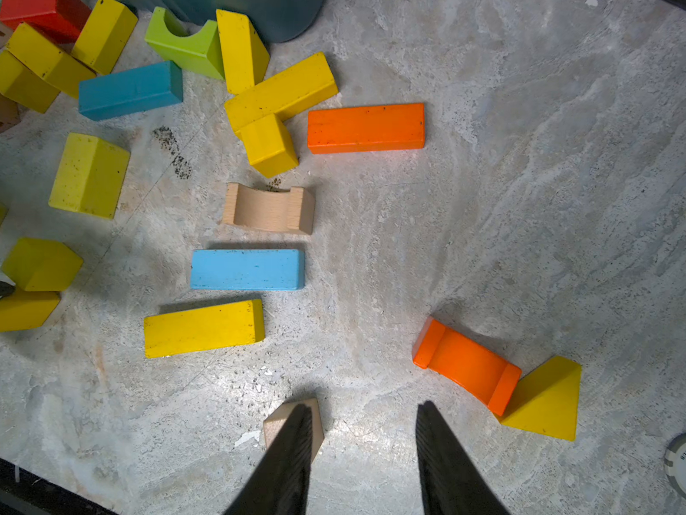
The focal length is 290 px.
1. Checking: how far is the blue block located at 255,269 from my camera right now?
22.1 centimetres
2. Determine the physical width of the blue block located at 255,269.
2.8 centimetres
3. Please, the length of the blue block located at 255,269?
8.8 centimetres
